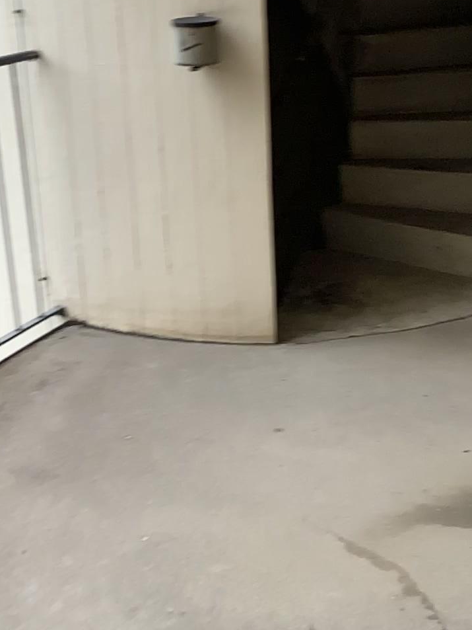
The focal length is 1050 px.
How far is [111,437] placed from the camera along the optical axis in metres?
3.14

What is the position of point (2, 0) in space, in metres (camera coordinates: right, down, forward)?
(-0.84, -1.12, 3.71)

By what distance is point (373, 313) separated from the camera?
13.3ft

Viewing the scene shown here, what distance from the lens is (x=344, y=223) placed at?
15.6 ft

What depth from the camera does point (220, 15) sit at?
3.36 m

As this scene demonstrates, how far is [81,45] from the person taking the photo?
3553 mm

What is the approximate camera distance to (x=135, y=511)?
274cm

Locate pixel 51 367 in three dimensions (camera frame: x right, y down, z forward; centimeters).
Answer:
(-63, 18, 364)

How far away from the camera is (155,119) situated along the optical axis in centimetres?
356

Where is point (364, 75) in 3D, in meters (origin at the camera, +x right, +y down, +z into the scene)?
(0.60, -1.12, 4.83)

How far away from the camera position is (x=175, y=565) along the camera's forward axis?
251 cm

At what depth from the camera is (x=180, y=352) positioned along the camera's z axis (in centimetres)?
371
